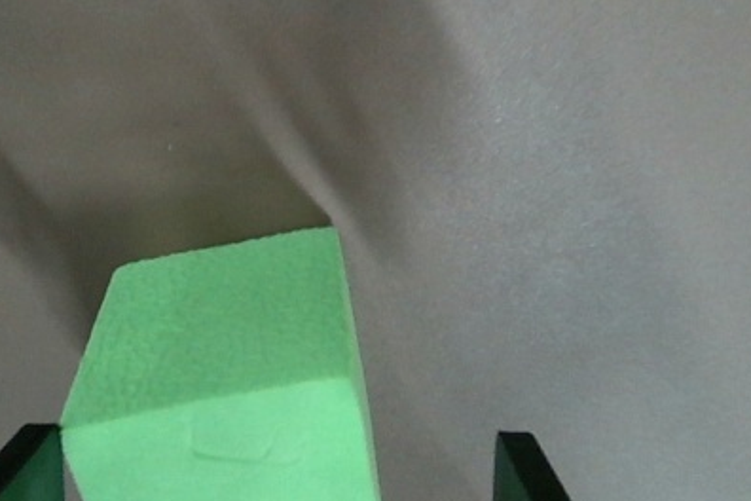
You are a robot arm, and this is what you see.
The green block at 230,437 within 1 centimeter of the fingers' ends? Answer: no
